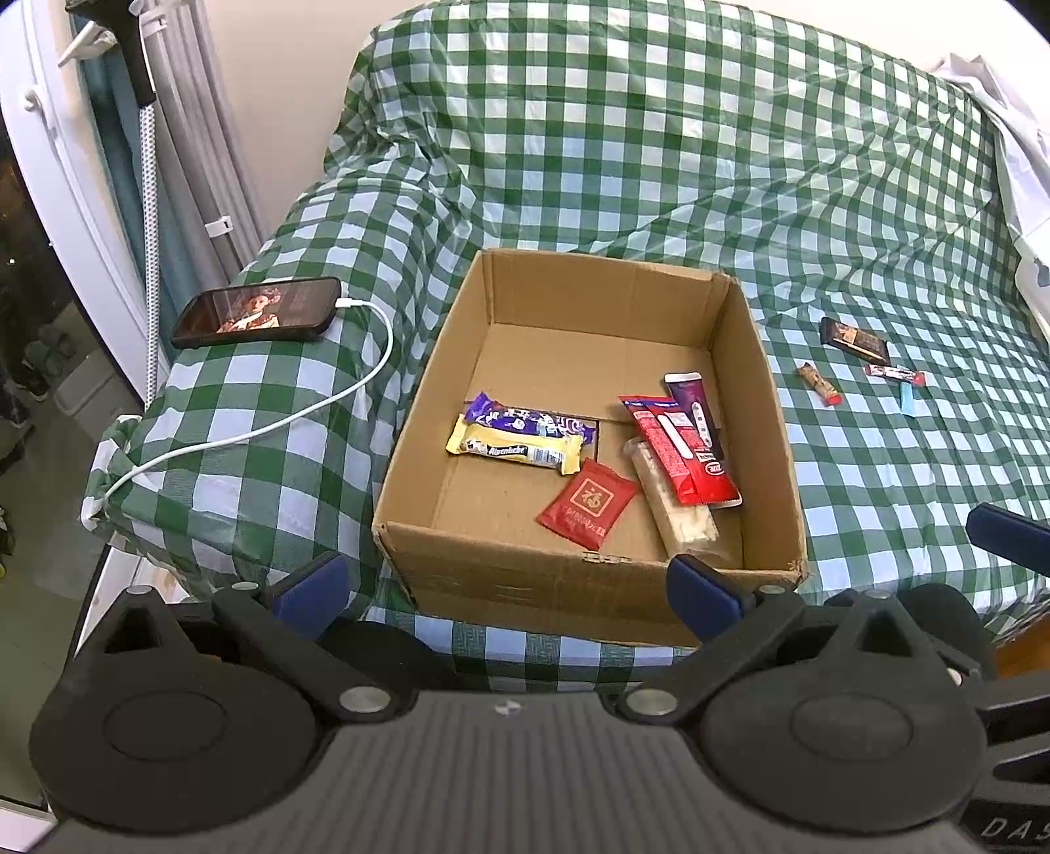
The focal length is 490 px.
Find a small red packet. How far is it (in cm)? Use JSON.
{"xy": [596, 496], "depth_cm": 40.5}
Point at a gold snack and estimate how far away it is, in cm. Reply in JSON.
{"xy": [552, 452], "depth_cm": 42.5}
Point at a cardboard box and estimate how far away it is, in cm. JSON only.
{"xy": [541, 330], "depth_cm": 55.9}
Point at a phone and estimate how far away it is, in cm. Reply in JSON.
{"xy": [293, 309], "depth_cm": 37.6}
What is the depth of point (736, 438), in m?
0.425
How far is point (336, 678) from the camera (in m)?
0.064
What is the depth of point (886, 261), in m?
0.633
